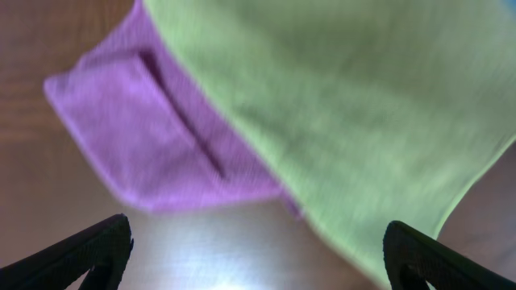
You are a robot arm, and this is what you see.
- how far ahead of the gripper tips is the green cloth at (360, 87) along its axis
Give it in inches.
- 5.7 in
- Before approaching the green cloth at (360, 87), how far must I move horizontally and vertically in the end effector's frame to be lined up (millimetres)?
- right: 86 mm and up: 24 mm
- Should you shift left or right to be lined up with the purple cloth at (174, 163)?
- left
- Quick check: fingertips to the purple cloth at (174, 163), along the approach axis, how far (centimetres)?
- 12.3 cm
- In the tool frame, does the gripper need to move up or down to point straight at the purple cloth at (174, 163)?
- down
